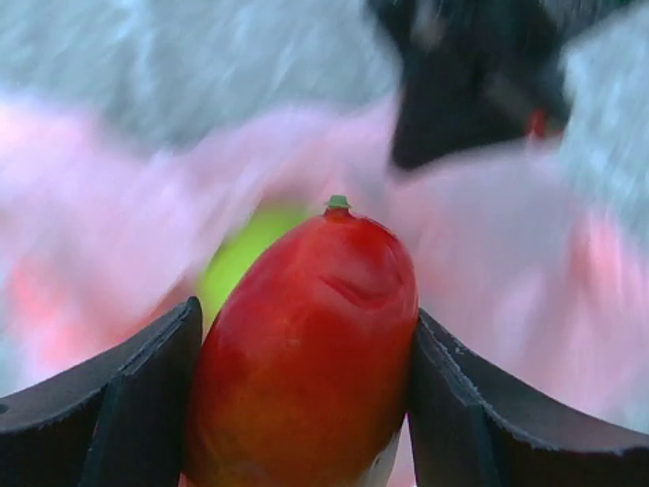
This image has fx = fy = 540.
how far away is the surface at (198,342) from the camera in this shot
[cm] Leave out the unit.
13.8
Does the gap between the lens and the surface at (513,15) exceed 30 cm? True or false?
false
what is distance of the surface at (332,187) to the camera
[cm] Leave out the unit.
41.0
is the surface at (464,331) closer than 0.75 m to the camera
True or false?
true
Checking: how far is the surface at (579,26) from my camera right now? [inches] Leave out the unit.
7.3
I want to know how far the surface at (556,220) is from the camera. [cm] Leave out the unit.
41.3
